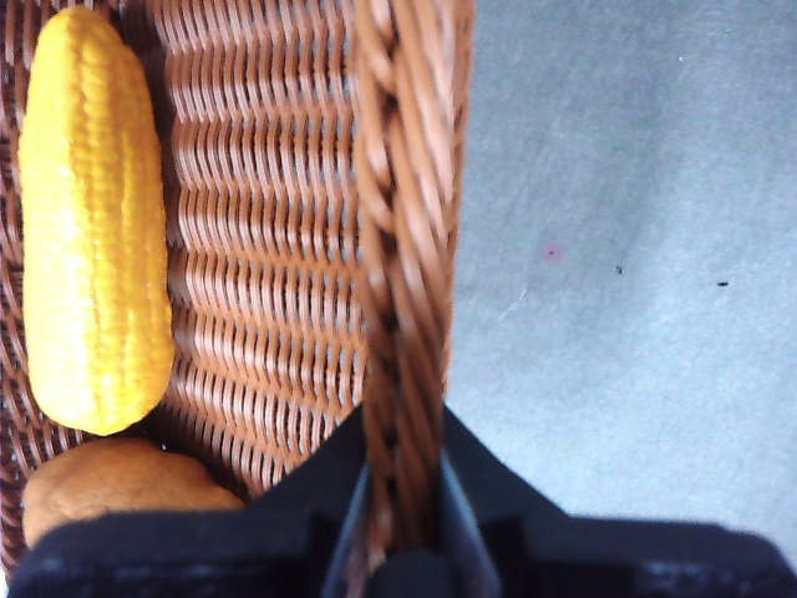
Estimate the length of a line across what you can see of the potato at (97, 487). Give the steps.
Physical size ~ 6.3 cm
Opposite edges: (24, 501), (204, 467)
Size in the image = sqrt((204 - 24)**2 + (501 - 467)**2) = 183 px
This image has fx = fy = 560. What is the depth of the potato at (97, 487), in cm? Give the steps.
Depth = focal length * physical size / size in the image = 560 * 6.3 / 183 = 19.3 cm
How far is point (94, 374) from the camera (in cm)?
18.4
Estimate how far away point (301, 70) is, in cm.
16.2
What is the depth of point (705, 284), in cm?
30.6
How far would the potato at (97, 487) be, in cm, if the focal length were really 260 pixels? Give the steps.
Depth = focal length * physical size / size in the image = 260 * 6.3 / 183 = 9.0 cm
